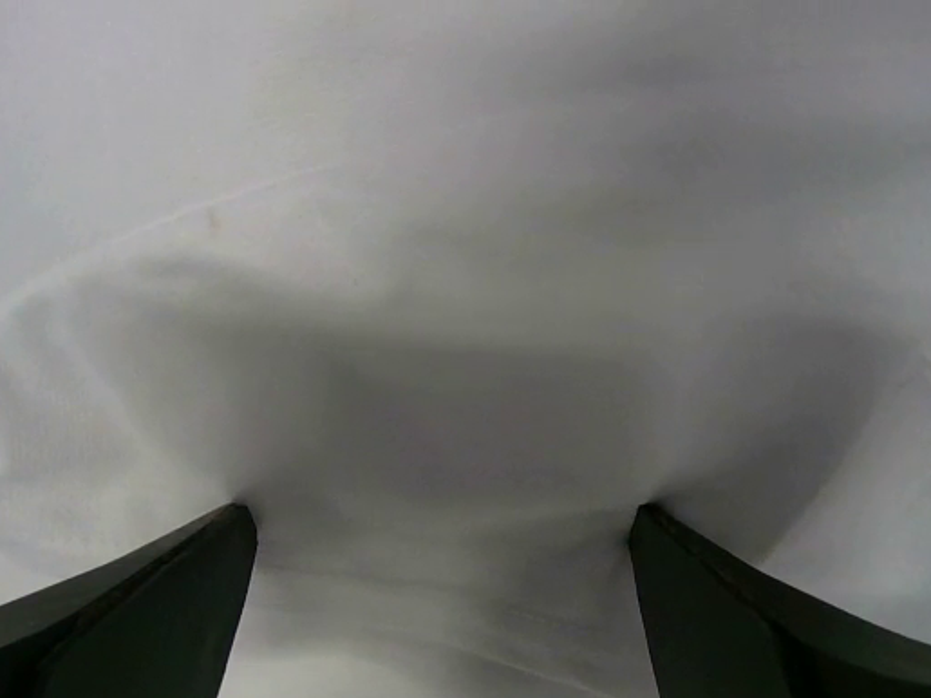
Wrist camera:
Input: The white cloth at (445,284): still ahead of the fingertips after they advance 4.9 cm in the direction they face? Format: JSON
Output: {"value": false}
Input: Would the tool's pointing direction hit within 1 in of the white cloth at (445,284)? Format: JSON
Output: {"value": false}
